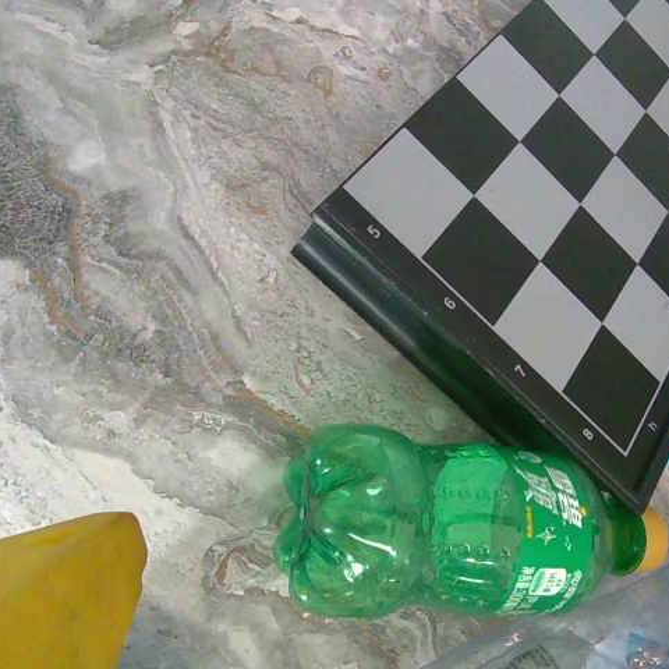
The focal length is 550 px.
Tell me the distance between the green bottle near [442, 527] and the checkerboard near [609, 195]. (in cm) The 3D distance between the green bottle and the checkerboard comes to 17.5 cm.
For my lab report, what is the width of the green bottle? (in cm) A gripper closing on the green bottle needs an opening of about 5.5 cm.
what depth is the checkerboard at
(in cm) The checkerboard lies at roughly 25.7 cm from the camera.
